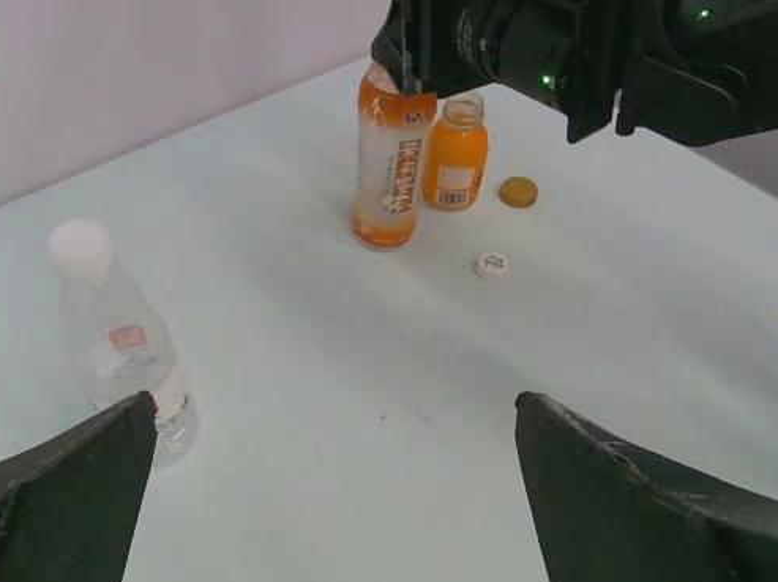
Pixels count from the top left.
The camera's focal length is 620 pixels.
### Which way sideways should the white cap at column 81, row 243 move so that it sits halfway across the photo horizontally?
right

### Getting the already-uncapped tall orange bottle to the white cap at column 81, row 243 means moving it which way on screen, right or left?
left

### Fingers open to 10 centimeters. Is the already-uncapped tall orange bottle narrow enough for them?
yes

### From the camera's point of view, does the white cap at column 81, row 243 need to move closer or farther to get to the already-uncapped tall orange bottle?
farther

